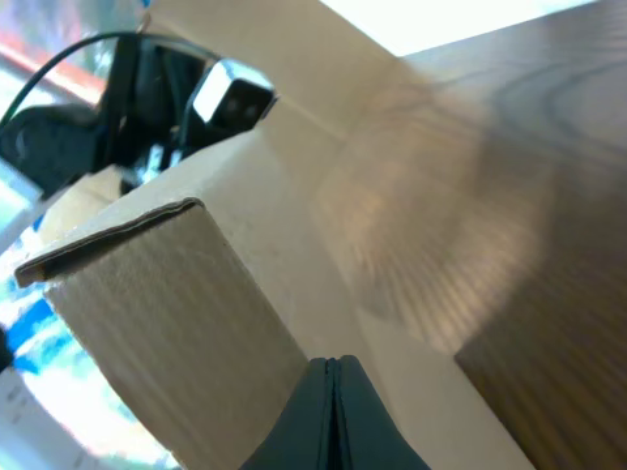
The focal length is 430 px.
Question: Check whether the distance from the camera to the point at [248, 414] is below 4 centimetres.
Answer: No.

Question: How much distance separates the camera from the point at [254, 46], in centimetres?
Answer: 88.5 centimetres.

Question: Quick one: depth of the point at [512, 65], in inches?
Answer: 17.9 inches.

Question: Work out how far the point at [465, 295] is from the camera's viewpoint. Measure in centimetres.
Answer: 34.7 centimetres.

